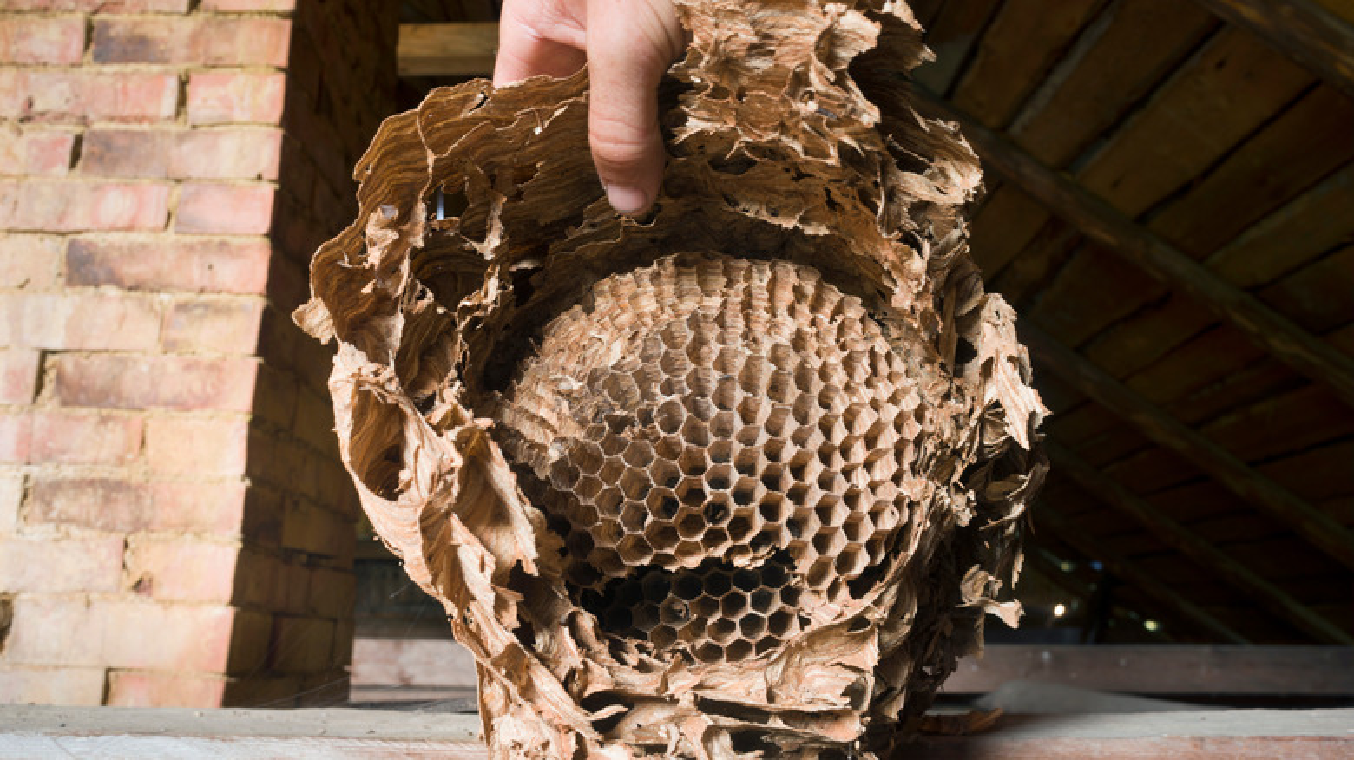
**Question:** how long is the thing, the red brick @ (155, 382)
Reply in plain English.
**Answer:** At full length, the red brick @ (155, 382) measures close to 0.24 m.

**Question:** Work out how far the red brick @ (155, 382) is from the camera's viewpoint. Reply in plain English.
**Answer:** The red brick @ (155, 382) has a depth from the camera of 1.55 m.

